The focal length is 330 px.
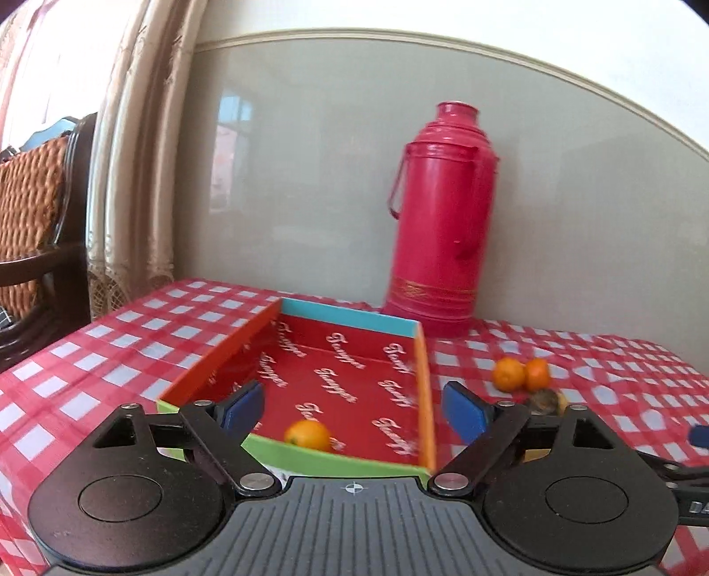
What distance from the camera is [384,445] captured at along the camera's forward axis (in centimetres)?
22.7

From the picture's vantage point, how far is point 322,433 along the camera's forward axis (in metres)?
0.19

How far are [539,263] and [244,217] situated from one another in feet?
1.79

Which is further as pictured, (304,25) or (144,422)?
(304,25)

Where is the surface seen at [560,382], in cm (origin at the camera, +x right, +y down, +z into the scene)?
(25.3, 9.5, 34.4)

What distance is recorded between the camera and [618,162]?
450mm

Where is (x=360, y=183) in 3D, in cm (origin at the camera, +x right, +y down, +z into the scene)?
(1.1, -20.7, 53.6)

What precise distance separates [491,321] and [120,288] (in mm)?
662

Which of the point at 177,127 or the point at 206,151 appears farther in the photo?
the point at 206,151

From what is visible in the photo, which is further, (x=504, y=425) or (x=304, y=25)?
(x=304, y=25)

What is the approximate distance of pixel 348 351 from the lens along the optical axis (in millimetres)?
360

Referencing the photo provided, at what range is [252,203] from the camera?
566mm

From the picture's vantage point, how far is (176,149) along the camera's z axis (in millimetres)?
508

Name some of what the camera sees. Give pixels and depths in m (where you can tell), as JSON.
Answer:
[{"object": "red cardboard box", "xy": [426, 390], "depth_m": 0.213}, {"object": "wicker chair", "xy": [31, 213]}, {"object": "orange", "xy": [308, 434], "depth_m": 0.189}]

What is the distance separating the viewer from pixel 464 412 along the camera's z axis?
0.12m

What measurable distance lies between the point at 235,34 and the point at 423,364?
70.7 centimetres

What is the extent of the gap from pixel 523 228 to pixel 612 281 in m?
0.23

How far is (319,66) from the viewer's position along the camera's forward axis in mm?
483
